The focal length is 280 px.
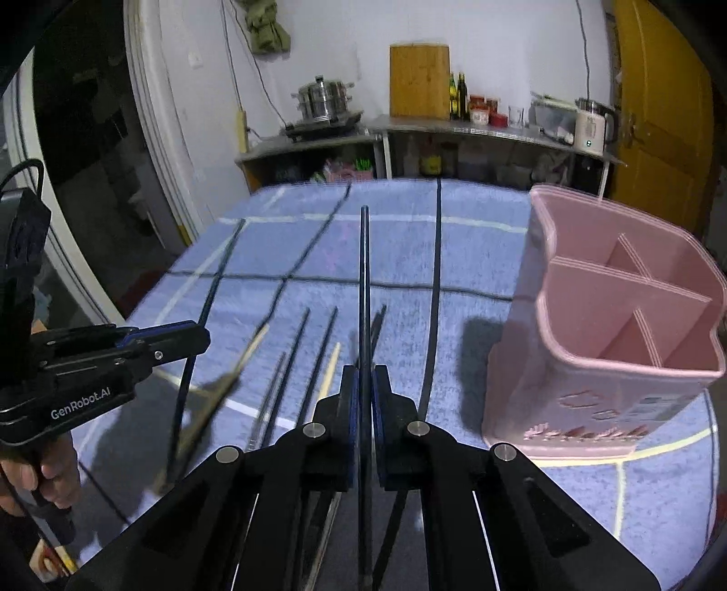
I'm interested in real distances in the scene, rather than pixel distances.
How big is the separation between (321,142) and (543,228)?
3.826ft

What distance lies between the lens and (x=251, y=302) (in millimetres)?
295

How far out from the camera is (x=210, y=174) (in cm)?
104.6

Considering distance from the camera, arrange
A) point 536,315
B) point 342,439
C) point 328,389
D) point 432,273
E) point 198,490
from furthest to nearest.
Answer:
point 432,273
point 328,389
point 536,315
point 342,439
point 198,490

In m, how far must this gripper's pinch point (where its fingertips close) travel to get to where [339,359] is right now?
0.101

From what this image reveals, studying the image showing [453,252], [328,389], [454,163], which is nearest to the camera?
[328,389]

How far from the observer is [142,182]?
52.81 inches

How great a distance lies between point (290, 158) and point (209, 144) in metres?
0.444

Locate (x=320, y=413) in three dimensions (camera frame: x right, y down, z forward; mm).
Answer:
(-14, 36, 88)

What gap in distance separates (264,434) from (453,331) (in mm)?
176

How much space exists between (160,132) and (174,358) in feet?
4.077

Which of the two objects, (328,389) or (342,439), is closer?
(342,439)

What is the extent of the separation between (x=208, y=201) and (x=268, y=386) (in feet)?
3.978

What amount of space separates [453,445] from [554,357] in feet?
0.178

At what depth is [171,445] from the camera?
178mm

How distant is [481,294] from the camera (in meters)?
0.257

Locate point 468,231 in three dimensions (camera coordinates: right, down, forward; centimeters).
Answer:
(14.2, -9.9, 34.3)

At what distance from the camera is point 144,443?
17.7 cm

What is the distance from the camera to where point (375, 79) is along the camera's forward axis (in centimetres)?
114.9

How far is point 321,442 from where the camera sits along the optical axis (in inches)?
2.89

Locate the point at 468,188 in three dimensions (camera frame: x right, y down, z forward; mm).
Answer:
(186, -203, 428)

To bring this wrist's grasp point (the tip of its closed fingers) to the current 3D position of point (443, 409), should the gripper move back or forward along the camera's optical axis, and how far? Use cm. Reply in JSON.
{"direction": "forward", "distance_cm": 5.4}

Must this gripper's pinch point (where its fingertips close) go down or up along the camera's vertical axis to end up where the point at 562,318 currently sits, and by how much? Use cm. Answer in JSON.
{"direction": "up", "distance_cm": 3.0}

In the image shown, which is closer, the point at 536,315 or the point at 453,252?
the point at 536,315

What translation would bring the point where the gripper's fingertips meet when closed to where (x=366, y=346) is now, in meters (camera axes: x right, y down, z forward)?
(0.002, -0.017, 0.006)

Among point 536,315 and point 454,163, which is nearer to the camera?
point 536,315

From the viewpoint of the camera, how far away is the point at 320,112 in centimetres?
107.7
